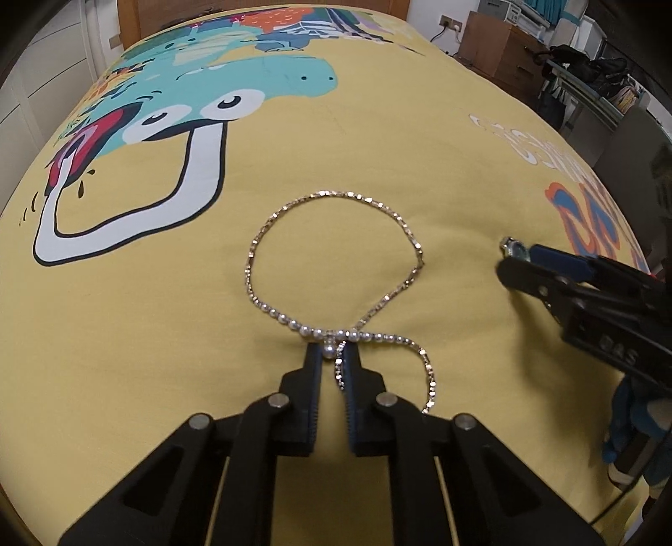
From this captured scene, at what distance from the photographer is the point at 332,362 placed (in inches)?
4.25

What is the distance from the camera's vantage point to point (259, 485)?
4.5 cm

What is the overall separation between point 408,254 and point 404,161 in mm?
81

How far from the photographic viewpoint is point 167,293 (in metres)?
0.113

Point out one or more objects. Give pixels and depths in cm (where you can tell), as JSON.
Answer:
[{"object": "silver necklace", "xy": [336, 251]}, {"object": "yellow printed bedspread", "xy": [378, 147], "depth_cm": 17.3}]

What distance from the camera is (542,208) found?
16.9 cm

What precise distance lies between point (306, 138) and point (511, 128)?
12.86 inches

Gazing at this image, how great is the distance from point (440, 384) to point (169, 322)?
0.132m

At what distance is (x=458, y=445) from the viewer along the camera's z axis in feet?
0.187

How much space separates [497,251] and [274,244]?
0.136 metres

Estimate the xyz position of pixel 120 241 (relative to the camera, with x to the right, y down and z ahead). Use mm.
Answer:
(-138, -27, 124)

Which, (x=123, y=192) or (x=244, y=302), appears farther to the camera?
(x=123, y=192)

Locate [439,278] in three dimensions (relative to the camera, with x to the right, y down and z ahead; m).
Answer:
(0.056, -0.003, 0.128)

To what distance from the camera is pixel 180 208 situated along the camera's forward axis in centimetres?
13.6

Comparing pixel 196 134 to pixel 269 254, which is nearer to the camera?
pixel 269 254

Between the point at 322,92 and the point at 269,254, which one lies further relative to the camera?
the point at 322,92

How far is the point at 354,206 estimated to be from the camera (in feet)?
0.470

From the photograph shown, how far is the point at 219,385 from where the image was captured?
0.098 metres
